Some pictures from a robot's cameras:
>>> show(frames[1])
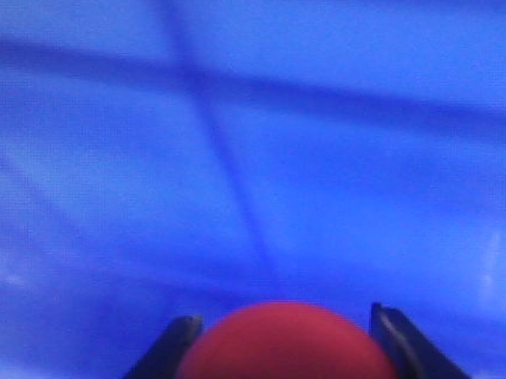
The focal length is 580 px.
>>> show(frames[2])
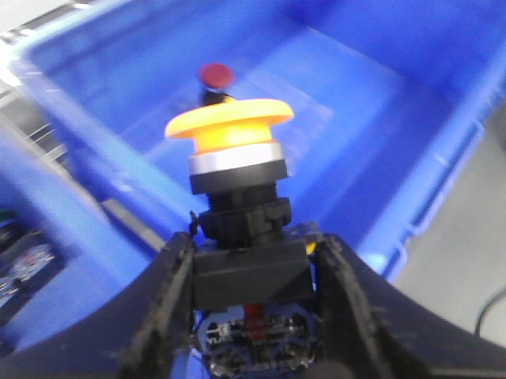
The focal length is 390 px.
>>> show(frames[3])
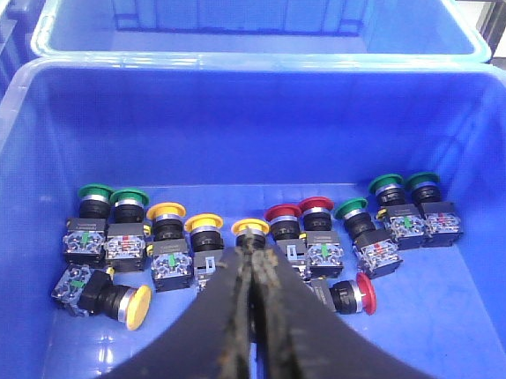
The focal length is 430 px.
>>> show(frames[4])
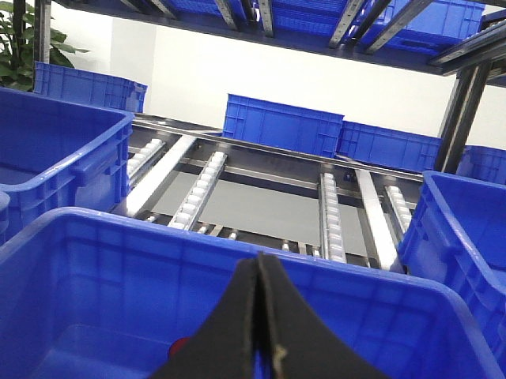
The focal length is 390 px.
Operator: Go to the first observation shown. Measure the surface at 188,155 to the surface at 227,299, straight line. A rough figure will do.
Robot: 0.10 m
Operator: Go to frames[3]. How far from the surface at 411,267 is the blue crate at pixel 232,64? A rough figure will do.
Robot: 0.27 m
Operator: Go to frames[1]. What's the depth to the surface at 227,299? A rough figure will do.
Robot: 0.21 m
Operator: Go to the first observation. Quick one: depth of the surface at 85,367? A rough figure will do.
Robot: 0.21 m
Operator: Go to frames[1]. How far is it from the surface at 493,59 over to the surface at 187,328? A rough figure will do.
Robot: 0.07 m
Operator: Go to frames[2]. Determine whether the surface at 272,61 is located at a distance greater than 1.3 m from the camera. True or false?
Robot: false
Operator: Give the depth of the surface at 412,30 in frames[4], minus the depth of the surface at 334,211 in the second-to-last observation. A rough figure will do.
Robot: 1.12 m
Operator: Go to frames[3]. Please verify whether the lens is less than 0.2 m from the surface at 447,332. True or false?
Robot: false
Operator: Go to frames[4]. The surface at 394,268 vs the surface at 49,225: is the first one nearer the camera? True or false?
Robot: false
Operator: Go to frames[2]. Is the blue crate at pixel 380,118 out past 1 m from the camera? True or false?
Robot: false
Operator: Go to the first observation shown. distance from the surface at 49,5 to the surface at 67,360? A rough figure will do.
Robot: 0.15 m
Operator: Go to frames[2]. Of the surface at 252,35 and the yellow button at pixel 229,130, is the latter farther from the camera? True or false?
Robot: false
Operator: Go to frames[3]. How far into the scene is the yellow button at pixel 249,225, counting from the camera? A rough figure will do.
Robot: 0.42 m
